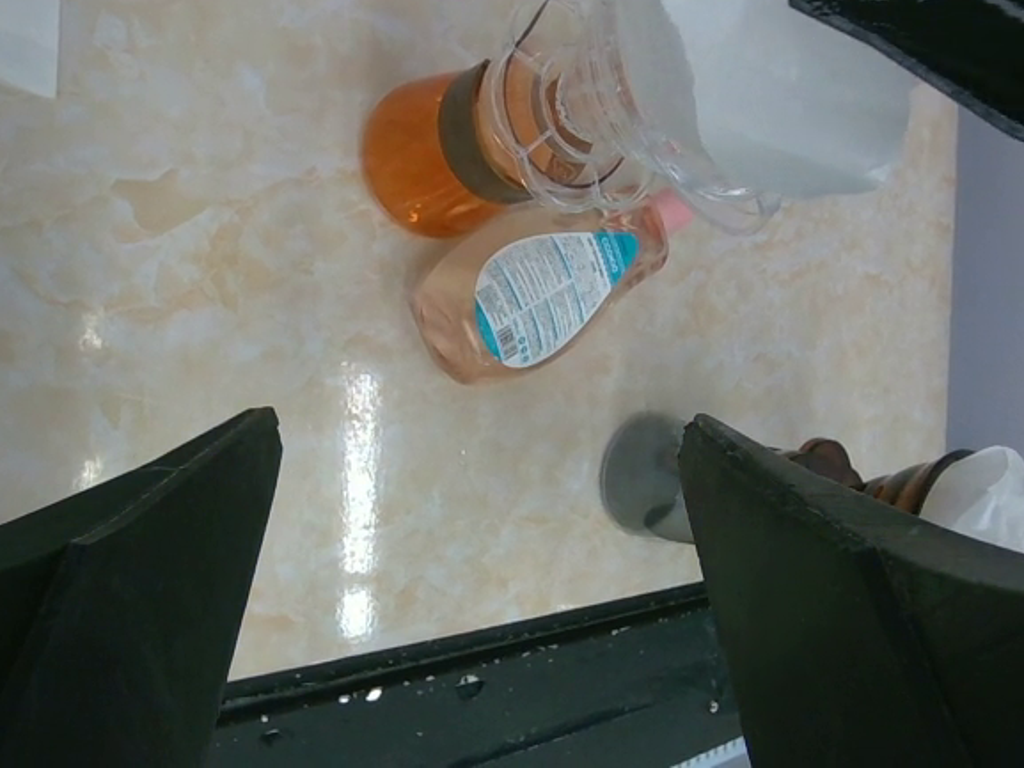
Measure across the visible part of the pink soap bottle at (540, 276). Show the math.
True span: about 15.0 cm
Endpoints: (434, 356), (630, 209)
Span in the image = sqrt((630 - 434)^2 + (356 - 209)^2) = 245 px
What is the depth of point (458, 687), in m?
0.425
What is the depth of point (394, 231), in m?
0.397
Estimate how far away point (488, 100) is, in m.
0.285
